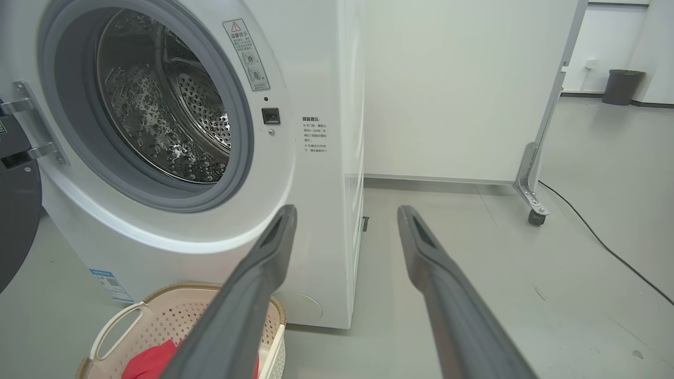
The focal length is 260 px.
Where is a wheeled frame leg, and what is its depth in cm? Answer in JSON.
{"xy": [539, 212], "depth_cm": 77.6}
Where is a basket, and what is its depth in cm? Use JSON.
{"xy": [171, 309], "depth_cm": 47.9}
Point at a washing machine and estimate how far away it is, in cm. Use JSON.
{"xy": [183, 101], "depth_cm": 67.8}
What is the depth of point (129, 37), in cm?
49.3
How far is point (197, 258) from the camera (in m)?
0.45
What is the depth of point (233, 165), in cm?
35.4
